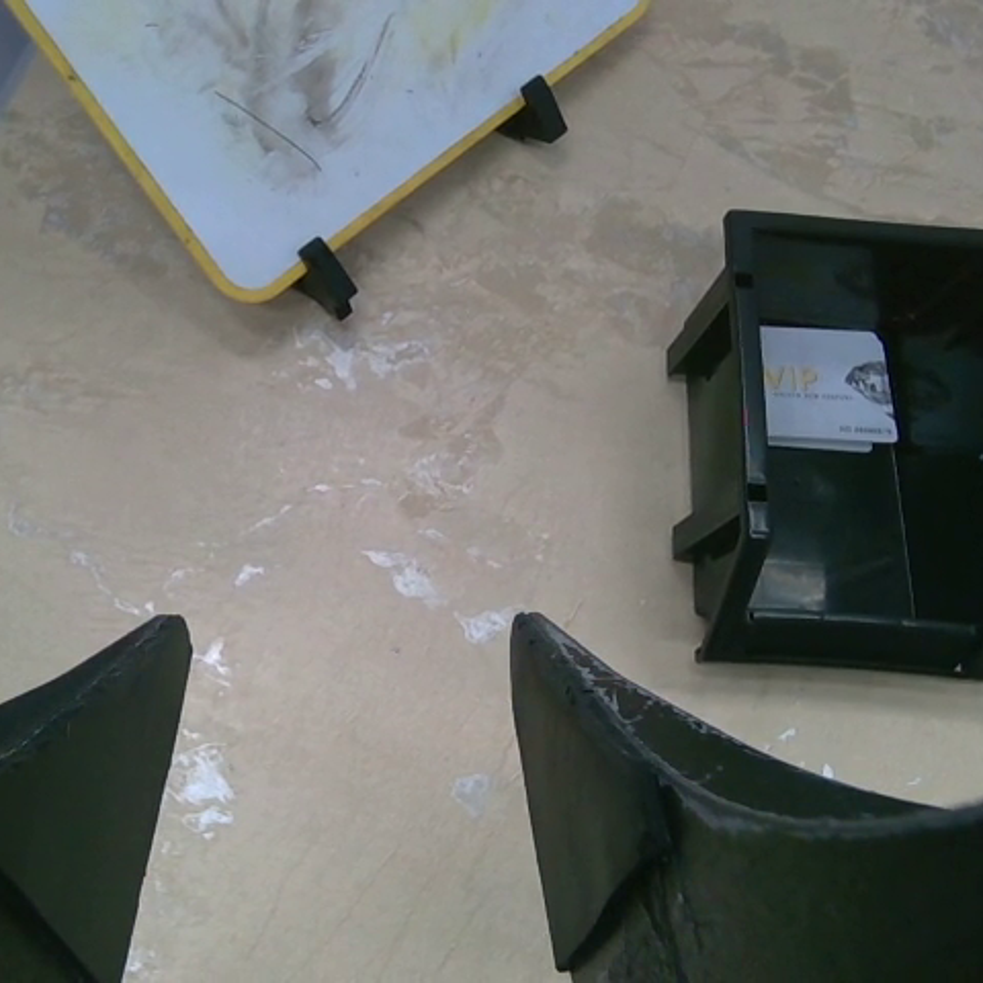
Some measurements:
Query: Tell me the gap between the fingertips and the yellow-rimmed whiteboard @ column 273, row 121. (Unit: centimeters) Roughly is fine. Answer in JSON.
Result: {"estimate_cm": 29}
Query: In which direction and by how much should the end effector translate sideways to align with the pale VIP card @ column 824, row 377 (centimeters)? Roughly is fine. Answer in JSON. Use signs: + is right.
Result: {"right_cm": 22}
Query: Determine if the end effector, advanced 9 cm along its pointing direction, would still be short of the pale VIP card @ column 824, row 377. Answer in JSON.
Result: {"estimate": true}
